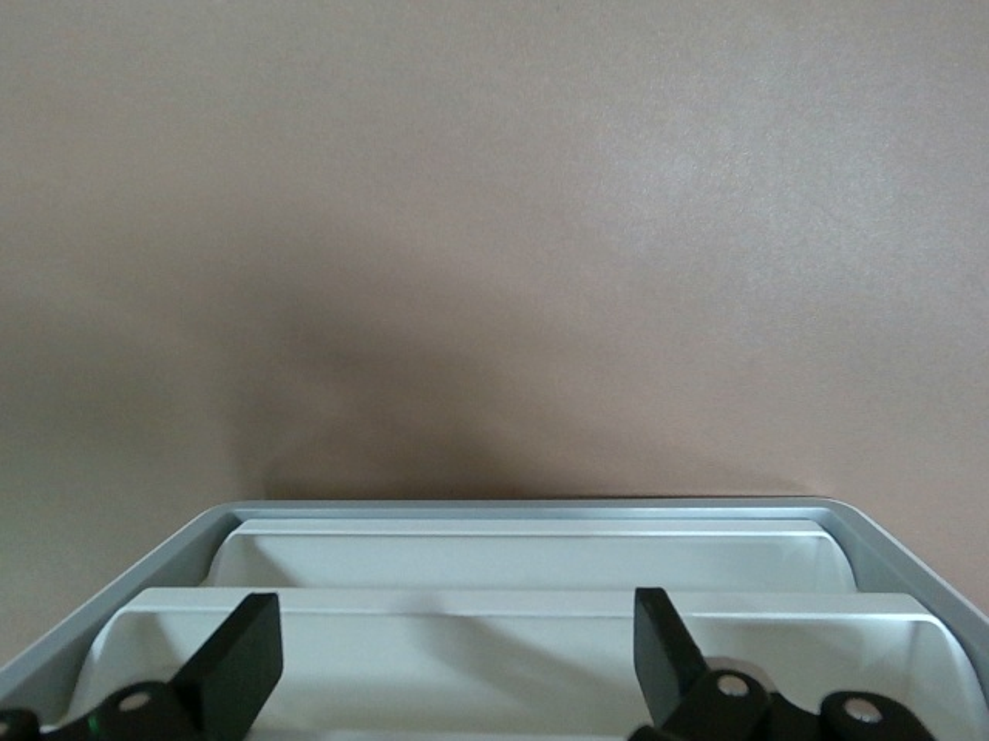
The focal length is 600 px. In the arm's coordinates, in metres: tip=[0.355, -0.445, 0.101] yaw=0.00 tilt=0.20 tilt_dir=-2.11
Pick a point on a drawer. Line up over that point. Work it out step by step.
Drawer: pixel (527, 627)
Going straight down, the gripper lands at: (500, 455)
Gap right in the picture ≈ 0.018 m
Gap up in the picture ≈ -0.016 m
Picture right, in the arm's axes = (cos(yaw), sin(yaw)) = (cos(0.00), sin(0.00)) = (1.000, 0.000)
Picture up, in the arm's axes = (-sin(yaw), cos(yaw)) = (0.000, 1.000)
Move = gap right × picture right + gap up × picture up = 0.018 × (1.000, 0.000) + (-0.016) × (0.000, 1.000) = (0.018, -0.016) m
Goal = tip + move = (0.355, -0.445) + (0.018, -0.016) = (0.373, -0.461) m
Length of the move = √(0.018² + (-0.016)²) = 0.024 m
Lined up before moving (within 0.02 m)? 0.024 ≥ 0.02, so no
